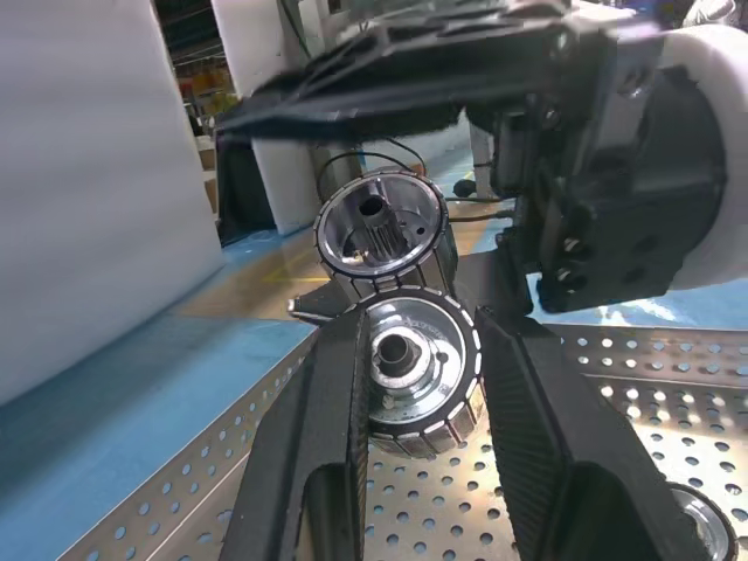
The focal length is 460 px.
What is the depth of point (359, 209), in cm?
11.0
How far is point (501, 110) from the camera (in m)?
0.096
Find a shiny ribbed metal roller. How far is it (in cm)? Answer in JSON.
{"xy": [382, 233], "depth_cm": 10.8}
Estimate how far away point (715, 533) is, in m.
0.184
